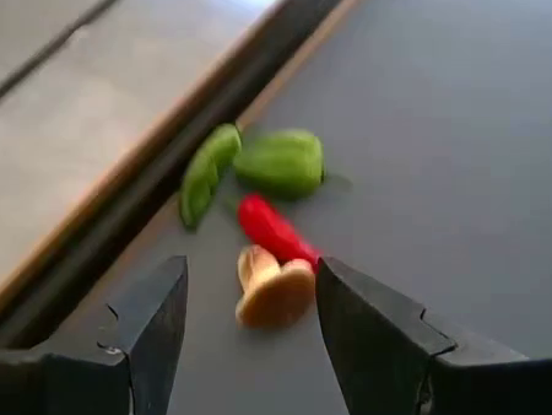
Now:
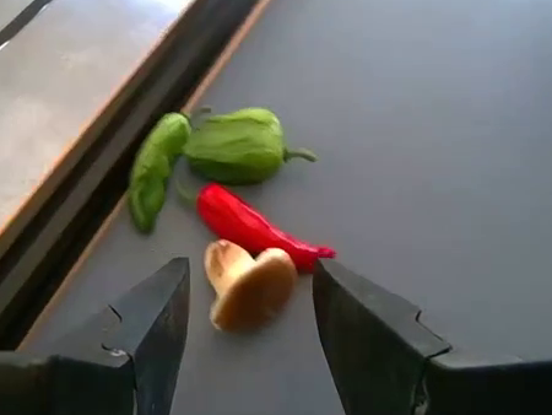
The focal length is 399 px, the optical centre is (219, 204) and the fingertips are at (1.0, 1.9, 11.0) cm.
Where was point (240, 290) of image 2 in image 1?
[264, 293]
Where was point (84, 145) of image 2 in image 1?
[145, 145]
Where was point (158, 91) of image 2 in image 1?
[225, 95]
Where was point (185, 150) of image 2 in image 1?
[234, 161]
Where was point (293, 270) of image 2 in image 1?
[312, 280]
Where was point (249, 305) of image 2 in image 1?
[271, 307]
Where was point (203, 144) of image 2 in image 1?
[250, 158]
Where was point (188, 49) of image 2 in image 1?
[260, 55]
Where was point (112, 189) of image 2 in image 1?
[166, 189]
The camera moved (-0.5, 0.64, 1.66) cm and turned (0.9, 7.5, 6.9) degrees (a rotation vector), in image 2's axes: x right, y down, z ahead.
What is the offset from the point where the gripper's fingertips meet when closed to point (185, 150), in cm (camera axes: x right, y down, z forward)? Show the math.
Same point in image 1: (234, 161)
Lens distortion: small
Without the rotation = (234, 161) rotated by (-0.9, -7.5, -6.9) degrees = (177, 169)
Parallax in y = 169 − 150 = 19 px
Pixels from centre = 169 − 204 = -35 px
Depth = (focal length × move down − pixels from centre × move ahead) ÷ parallax = (399 × 0.64 − (-35) × 1.66) ÷ 19 = (255.36 − (-58.1)) ÷ 19 = 313.46 ÷ 19 = 16.5 cm
Right of the camera = (x − centre x) × depth ÷ focal length = (185 − 219) × 16.5 ÷ 399 = -1.4 cm
Down from the camera = (y − centre y) × depth ÷ focal length = (150 − 204) × 16.5 ÷ 399 = -2.2 cm
Offset = (right, down, depth) − fingertips = (-1.4, -2.2, 16.5) − (1.0, 1.9, 11.0) = (-2.4, -4.1, 5.5) cm
Would closing now pinch that exact spot? no
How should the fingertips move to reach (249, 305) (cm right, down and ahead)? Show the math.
Same point in image 1: (271, 307)
Lens distortion: small
Without the rotation = (271, 307) rotated by (-0.9, -7.5, -6.9) degrees = (231, 309)
Parallax in x = 231 − 249 = -18 px
Pixels from centre = 231 − 219 = 12 px
Depth = (focal length × move right − pixels from centre × move ahead) ÷ parallax = (399 × (-0.5) − 12 × 1.66) ÷ (-18) = (-199.5 − 19.92) ÷ (-18) = -219.42 ÷ (-18) = 12.2 cm
Right of the camera = (x − centre x) × depth ÷ focal length = (249 − 219) × 12.2 ÷ 399 = 0.9 cm
Down from the camera = (y − centre y) × depth ÷ focal length = (305 − 204) × 12.2 ÷ 399 = 3.1 cm
Offset = (right, down, depth) − fingertips = (0.9, 3.1, 12.2) − (1.0, 1.9, 11.0) = (-0.1, 1.2, 1.2) cm
Would closing now pinch that exact spot? maybe
